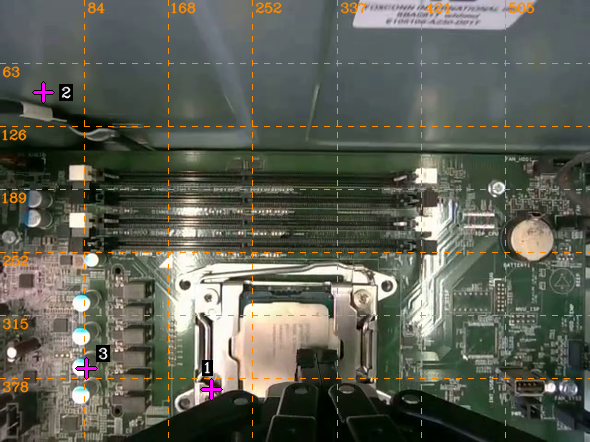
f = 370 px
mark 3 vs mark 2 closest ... mark 2
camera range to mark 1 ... 6.5 in
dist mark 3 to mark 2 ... 4.6 in
